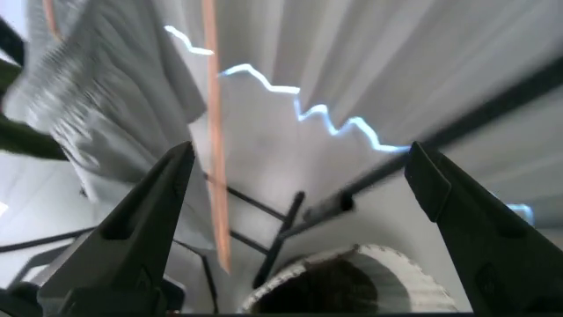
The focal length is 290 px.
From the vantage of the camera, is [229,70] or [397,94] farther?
[229,70]

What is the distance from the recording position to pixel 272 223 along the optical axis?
3.730ft

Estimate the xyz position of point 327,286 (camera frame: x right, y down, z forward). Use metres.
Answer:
(0.178, 0.489, 1.078)

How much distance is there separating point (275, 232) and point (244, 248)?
13.6 centimetres

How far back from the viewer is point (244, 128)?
1258 millimetres

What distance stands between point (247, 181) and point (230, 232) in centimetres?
21.1

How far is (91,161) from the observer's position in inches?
8.38

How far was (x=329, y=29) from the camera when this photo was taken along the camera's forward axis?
915 millimetres

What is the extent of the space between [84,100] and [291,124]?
1.12 meters

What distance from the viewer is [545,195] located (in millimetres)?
1173

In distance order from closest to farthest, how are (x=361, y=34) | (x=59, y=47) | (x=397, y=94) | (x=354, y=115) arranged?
(x=59, y=47), (x=361, y=34), (x=397, y=94), (x=354, y=115)

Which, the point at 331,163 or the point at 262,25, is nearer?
the point at 262,25

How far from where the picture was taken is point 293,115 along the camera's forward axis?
131.5cm

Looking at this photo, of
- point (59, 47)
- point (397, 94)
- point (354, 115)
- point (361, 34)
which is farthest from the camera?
point (354, 115)

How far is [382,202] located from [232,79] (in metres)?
0.87

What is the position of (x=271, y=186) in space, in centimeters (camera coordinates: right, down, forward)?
(-3.9, 11.8, 119.3)

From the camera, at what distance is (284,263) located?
1.08 m

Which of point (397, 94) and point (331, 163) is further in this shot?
point (331, 163)

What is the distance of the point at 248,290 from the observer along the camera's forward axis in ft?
3.44

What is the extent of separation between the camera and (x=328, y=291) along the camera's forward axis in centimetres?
107.5

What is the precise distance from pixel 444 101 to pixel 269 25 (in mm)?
664

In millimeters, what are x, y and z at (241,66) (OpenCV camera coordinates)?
(-182, -422, 1315)

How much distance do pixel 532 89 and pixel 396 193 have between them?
117.0 cm
